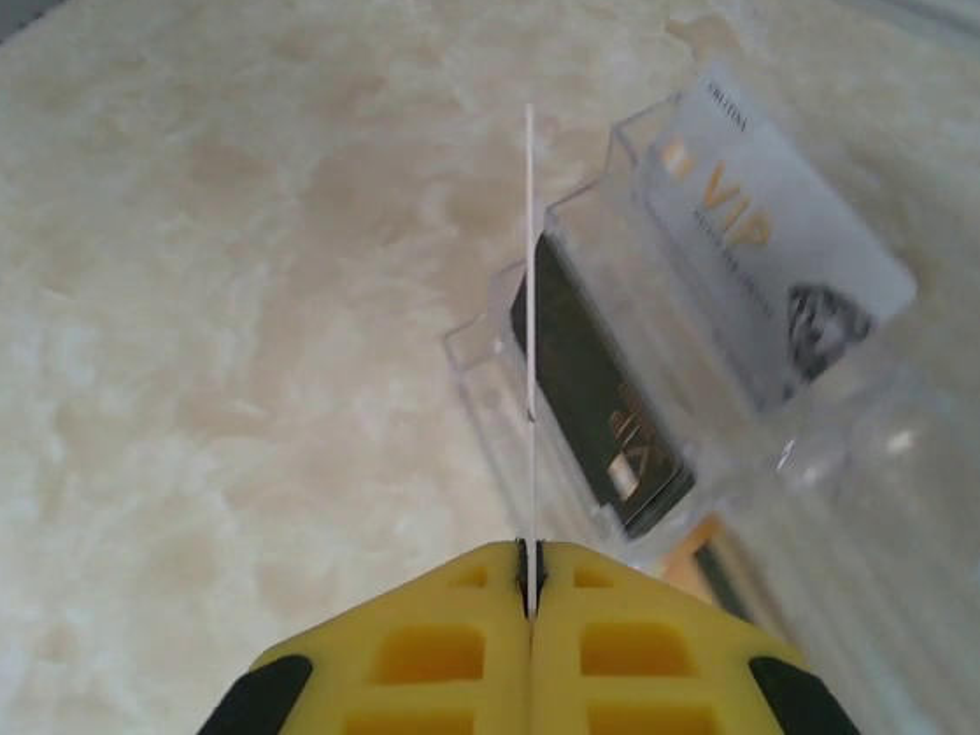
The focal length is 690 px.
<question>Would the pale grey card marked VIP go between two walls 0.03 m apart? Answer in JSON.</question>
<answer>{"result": false}</answer>
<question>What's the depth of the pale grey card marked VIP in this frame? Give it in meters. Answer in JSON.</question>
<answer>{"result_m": 0.172}</answer>
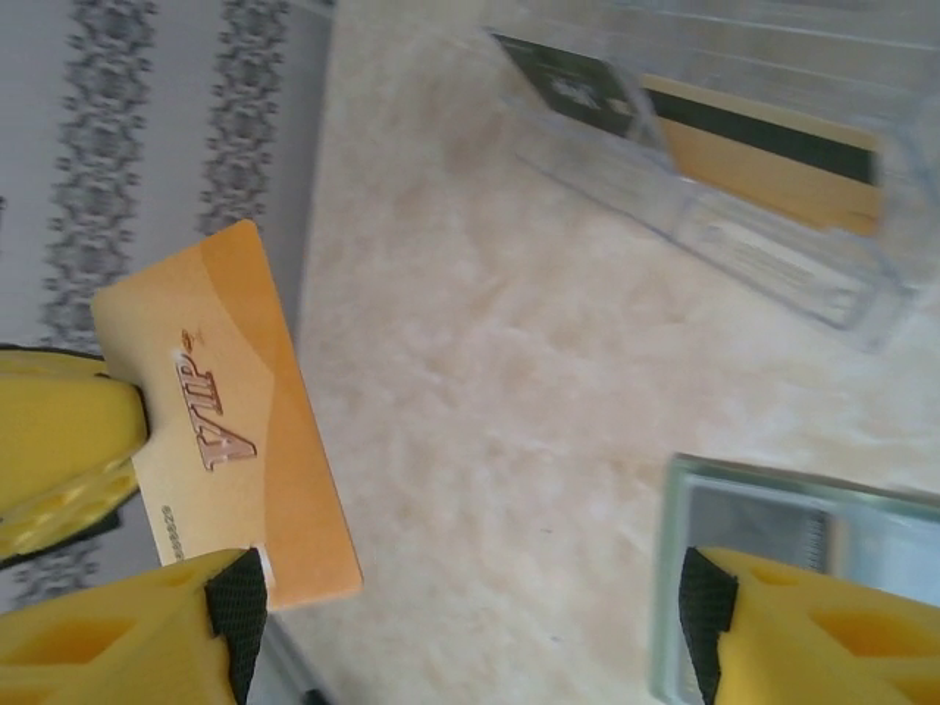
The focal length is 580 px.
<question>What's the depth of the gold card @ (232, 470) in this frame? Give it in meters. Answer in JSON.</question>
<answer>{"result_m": 0.132}</answer>
